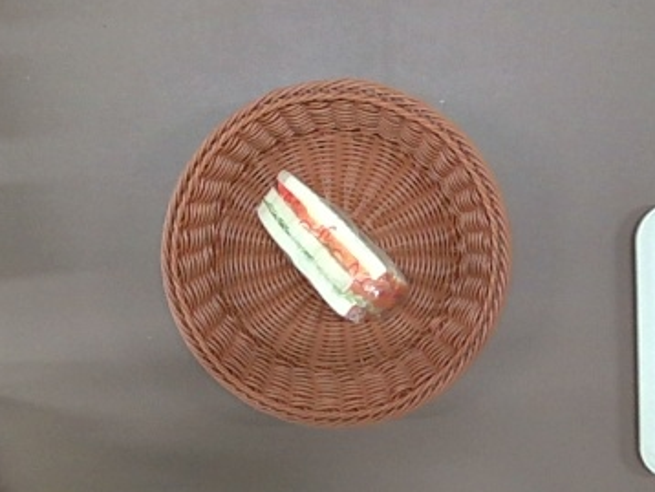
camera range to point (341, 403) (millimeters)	587
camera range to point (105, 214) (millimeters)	630
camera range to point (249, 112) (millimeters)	565
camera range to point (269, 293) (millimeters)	620
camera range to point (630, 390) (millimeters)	642
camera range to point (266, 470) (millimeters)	647
